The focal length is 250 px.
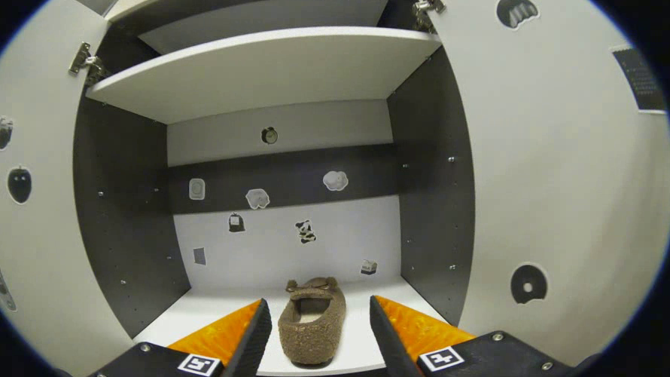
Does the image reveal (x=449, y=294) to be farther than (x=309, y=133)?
No

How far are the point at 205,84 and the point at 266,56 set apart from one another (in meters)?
0.121

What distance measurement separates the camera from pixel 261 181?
0.489 m

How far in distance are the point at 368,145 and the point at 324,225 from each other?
217 mm

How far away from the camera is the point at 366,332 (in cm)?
31.9

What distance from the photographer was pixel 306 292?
0.337 metres

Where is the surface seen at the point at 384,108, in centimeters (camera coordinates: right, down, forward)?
(11.4, -20.3, 51.0)

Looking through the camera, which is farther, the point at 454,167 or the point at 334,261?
the point at 334,261

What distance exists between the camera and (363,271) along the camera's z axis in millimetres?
526

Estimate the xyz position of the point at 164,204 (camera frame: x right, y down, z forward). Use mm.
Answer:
(-369, 41, 427)

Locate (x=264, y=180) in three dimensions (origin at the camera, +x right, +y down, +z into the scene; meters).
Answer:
(-0.147, -0.019, 0.489)

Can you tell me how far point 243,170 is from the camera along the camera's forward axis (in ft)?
1.581

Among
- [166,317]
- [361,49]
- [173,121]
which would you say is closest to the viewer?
[361,49]

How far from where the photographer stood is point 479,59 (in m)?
0.176

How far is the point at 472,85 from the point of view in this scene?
0.202m

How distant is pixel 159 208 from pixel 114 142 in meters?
0.196

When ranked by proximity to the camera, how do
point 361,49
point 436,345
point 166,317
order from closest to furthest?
point 436,345
point 361,49
point 166,317

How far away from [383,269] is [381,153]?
30.3 centimetres

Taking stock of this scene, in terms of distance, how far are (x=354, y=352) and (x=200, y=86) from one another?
509 mm

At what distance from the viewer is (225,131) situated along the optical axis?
0.472m

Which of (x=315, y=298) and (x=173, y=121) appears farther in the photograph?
(x=173, y=121)

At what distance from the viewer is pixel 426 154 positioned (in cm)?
37.3

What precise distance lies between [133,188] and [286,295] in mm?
402
